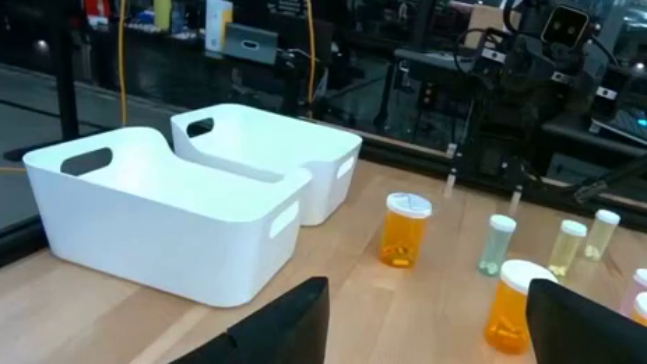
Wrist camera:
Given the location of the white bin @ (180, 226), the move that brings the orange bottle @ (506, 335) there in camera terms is 25 centimeters left, 9 centimeters up and 5 centimeters back.
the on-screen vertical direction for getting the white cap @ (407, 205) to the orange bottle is down
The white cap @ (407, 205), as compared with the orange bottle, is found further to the left in the image.
